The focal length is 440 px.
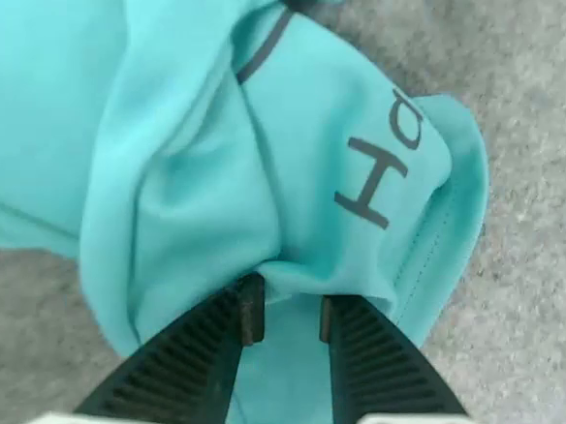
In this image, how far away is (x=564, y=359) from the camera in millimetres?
206

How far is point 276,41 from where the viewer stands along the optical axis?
0.12 metres

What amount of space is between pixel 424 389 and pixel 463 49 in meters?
0.11

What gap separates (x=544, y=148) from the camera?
164mm

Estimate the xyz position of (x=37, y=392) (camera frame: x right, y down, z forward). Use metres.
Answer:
(-0.076, 0.056, 0.137)

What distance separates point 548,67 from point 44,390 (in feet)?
0.66

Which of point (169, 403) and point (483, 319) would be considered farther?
point (483, 319)

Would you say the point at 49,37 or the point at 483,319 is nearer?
the point at 49,37

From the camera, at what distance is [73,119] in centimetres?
11.1

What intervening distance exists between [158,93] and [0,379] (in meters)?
0.10

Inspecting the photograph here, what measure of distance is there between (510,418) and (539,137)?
137 mm

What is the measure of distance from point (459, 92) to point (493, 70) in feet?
0.05

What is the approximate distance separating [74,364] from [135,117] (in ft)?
0.27

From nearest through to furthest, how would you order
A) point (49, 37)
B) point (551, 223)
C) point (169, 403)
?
point (169, 403), point (49, 37), point (551, 223)

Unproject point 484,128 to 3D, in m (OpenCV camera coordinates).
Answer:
(0.071, -0.030, 0.154)

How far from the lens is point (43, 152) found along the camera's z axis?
111 millimetres

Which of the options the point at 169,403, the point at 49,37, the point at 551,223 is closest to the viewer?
the point at 169,403

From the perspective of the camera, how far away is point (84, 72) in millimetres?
109

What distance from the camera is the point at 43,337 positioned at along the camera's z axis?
0.13 m

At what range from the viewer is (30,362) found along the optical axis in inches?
5.27

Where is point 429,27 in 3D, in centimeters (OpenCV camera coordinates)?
(4.6, -5.8, 13.7)

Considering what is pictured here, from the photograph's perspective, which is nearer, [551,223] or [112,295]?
[112,295]

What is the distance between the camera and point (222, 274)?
0.408ft
